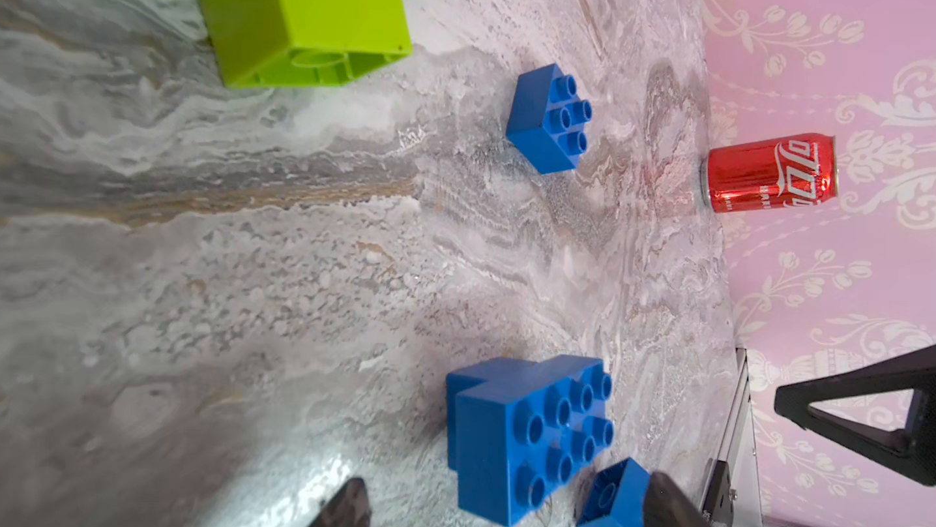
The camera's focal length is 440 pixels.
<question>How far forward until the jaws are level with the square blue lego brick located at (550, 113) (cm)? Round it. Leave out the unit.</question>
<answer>12</answer>
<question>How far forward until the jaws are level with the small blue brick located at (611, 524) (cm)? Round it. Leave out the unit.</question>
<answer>7</answer>
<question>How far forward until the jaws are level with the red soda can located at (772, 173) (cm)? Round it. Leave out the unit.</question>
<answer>34</answer>
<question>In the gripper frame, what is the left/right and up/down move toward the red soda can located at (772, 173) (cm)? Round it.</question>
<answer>right 25, then down 4</answer>
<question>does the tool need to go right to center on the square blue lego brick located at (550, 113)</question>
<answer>Yes.</answer>
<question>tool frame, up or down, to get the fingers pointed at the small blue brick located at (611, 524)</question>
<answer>down</answer>
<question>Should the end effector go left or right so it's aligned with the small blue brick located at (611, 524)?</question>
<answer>right</answer>
